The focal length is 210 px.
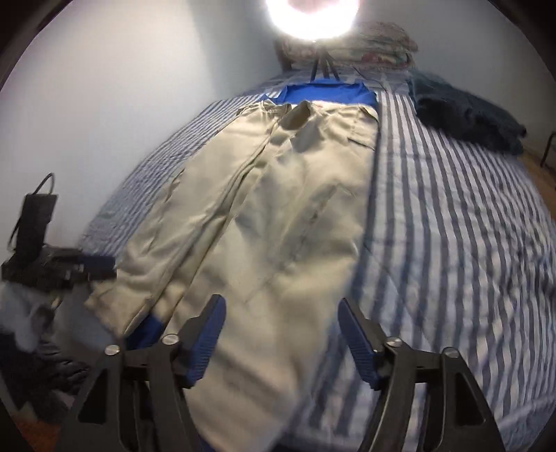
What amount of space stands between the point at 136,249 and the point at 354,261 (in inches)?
10.16

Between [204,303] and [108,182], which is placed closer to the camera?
[204,303]

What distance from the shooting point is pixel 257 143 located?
320mm

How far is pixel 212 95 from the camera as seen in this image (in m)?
0.647

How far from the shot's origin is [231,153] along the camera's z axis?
309mm

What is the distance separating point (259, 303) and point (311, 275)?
5.1 cm

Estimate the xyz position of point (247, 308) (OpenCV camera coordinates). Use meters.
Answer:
(-0.026, 0.057, 0.173)

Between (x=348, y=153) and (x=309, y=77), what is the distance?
76.4 centimetres

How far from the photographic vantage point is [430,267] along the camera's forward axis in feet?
0.542

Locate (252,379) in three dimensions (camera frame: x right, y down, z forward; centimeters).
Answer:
(-2.0, 10.4, 13.7)

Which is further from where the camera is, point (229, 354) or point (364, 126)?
point (364, 126)

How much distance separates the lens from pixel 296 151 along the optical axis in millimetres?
300

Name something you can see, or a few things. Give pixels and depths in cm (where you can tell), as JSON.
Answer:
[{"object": "tripod", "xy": [322, 60], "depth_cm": 49.3}, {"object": "dark teal garment", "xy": [462, 111]}, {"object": "blue garment", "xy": [326, 93], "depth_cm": 47.1}]

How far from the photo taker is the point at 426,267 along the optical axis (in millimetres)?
167

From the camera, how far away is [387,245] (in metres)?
0.193

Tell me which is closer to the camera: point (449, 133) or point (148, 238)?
point (148, 238)

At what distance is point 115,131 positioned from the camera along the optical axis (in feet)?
1.260

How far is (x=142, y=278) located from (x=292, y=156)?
254 millimetres
